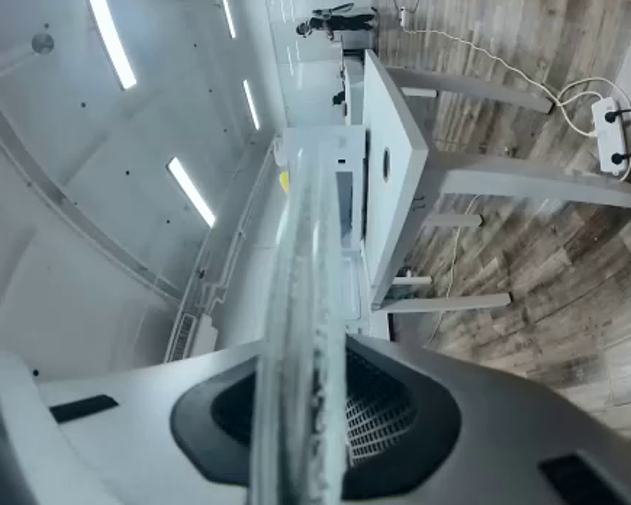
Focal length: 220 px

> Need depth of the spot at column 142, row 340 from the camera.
That's 2.39 m.
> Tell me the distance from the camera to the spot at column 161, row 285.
I'd say 2.82 m.
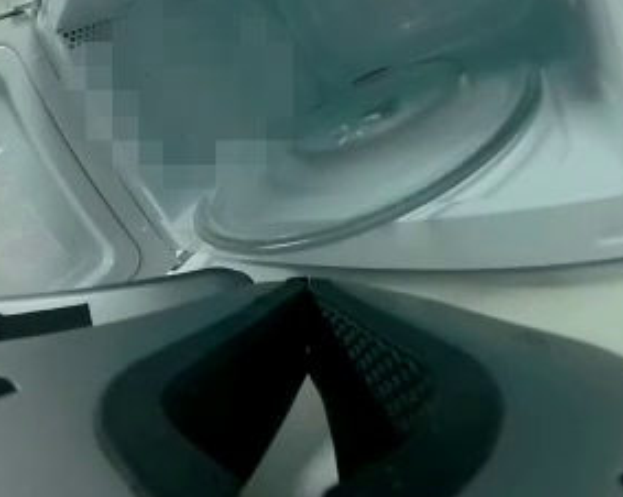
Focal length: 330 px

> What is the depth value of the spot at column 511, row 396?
Looks like 0.06 m.
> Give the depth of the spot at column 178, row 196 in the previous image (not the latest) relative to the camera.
3.10 m.
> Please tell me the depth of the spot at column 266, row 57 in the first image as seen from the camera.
3.53 m or so.
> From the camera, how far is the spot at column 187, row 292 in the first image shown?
It's 2.94 m away.
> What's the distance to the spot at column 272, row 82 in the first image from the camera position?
About 4.03 m.
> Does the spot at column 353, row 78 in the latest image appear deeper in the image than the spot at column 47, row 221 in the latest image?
yes
